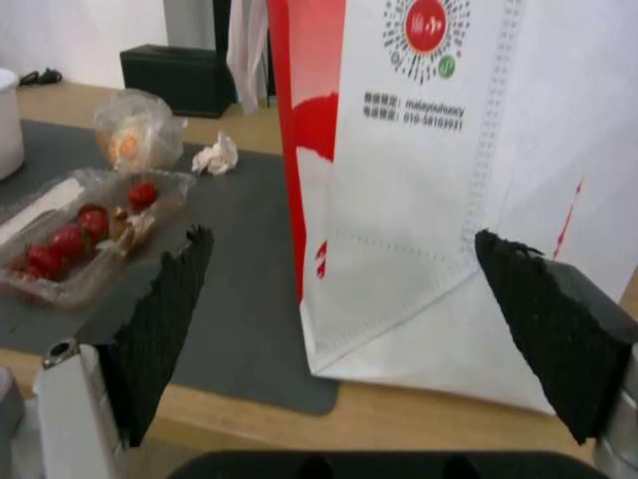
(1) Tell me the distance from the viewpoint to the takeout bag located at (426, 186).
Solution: Roughly 199 mm
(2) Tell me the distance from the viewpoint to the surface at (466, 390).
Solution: Roughly 239 mm
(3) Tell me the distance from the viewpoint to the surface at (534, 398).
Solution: Roughly 236 mm
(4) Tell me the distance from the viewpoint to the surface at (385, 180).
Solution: Roughly 203 mm
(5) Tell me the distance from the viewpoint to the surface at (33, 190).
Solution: Roughly 437 mm
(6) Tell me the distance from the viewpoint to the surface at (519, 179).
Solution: Roughly 188 mm
